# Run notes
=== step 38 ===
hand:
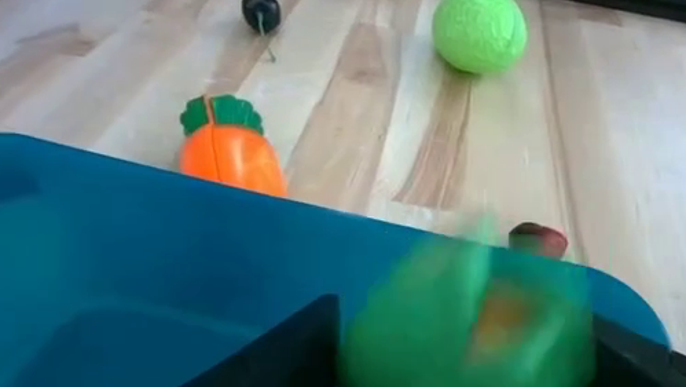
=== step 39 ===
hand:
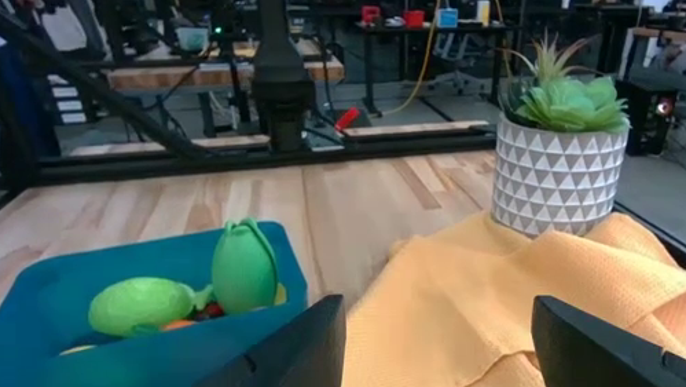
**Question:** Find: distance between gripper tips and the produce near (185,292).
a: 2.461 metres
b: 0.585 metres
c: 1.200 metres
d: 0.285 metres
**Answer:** d

